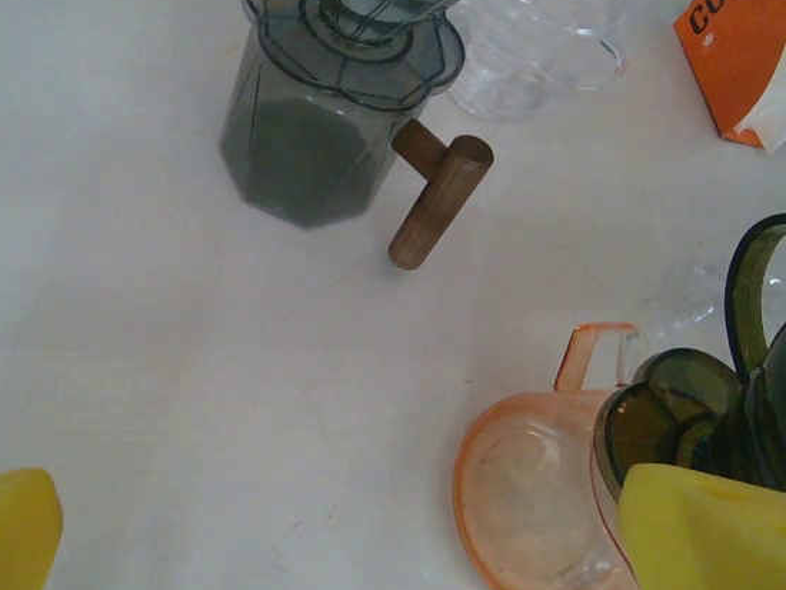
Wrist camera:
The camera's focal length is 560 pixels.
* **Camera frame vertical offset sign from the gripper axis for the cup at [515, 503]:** down
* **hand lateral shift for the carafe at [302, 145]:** left 0.6 inches
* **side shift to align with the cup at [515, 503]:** right 3.4 inches
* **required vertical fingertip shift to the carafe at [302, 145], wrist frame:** up 0.8 inches
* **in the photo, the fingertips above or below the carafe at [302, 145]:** below
